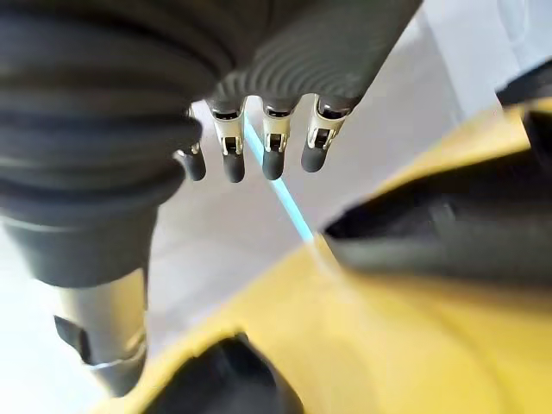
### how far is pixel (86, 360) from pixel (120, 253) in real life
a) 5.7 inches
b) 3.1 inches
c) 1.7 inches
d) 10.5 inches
c) 1.7 inches

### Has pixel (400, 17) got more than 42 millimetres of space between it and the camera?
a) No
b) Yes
b) Yes

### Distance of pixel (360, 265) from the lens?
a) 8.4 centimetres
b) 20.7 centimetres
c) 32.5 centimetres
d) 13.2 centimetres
c) 32.5 centimetres

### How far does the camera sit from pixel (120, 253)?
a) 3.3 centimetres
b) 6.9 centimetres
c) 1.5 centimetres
b) 6.9 centimetres

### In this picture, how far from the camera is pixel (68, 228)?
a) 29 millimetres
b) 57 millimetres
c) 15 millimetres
b) 57 millimetres

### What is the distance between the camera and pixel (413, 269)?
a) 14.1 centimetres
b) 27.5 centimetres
b) 27.5 centimetres

